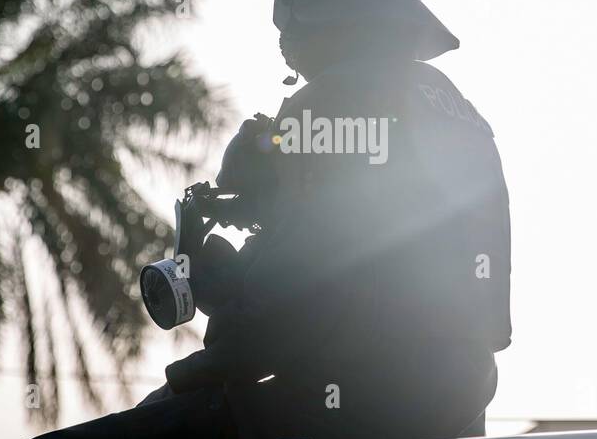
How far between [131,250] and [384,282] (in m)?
12.3

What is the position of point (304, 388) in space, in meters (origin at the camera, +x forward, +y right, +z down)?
(2.21, 0.01, 0.33)

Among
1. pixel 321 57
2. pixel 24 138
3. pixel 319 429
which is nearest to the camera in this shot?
pixel 319 429

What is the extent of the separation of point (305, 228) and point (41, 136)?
1206 cm

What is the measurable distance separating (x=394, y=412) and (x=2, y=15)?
13.7 meters

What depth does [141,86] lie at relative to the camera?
14399mm

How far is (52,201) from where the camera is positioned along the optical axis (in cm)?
1465

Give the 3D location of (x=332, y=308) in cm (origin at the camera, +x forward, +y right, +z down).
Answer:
(223, 7, 17)

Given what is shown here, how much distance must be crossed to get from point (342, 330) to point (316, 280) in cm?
11

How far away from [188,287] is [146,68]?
12581mm

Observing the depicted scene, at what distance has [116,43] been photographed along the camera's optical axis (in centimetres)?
1475

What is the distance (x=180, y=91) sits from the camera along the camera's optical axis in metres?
14.5

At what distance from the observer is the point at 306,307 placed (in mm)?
2218

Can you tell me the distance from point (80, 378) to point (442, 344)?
12.8 meters

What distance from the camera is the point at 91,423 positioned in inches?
88.9

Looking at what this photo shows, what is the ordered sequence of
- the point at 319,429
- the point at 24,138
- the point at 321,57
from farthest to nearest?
1. the point at 24,138
2. the point at 321,57
3. the point at 319,429

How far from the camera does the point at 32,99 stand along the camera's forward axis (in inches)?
557

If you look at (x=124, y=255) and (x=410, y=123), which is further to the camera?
(x=124, y=255)

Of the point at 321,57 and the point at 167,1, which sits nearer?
the point at 321,57

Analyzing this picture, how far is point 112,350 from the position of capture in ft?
46.4

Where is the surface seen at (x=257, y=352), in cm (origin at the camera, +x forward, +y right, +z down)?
(222, -8, 26)

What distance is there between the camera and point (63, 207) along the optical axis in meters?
14.7
